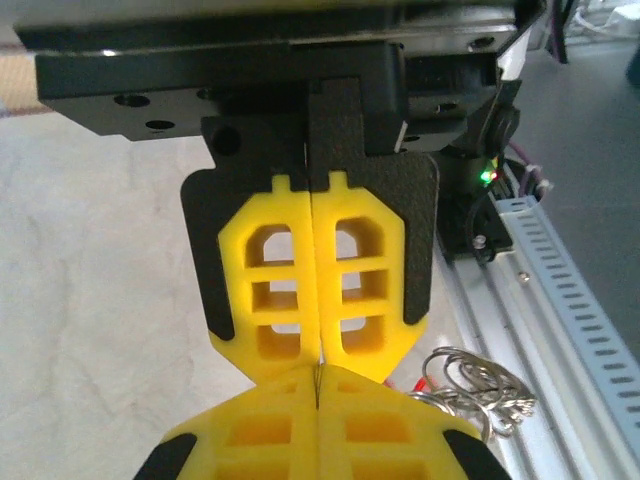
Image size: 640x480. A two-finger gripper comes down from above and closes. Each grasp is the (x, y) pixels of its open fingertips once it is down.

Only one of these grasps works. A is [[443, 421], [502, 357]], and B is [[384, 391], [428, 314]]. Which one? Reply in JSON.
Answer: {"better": "A", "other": "misses"}

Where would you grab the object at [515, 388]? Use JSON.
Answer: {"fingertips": [[452, 438], [499, 343]]}

